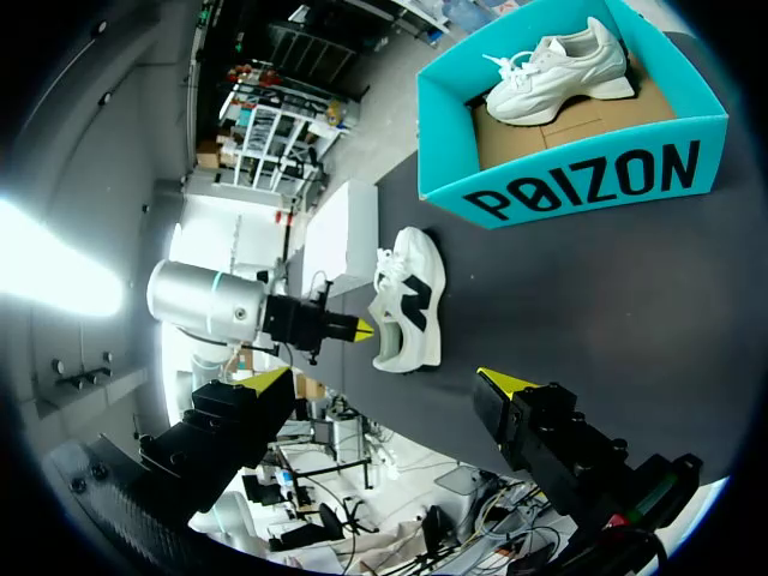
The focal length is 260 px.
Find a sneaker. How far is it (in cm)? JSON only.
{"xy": [409, 282], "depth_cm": 47.1}
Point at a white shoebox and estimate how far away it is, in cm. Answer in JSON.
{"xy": [342, 233], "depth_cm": 66.2}
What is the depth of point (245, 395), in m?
0.072
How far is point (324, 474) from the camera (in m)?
2.427
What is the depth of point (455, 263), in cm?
46.3
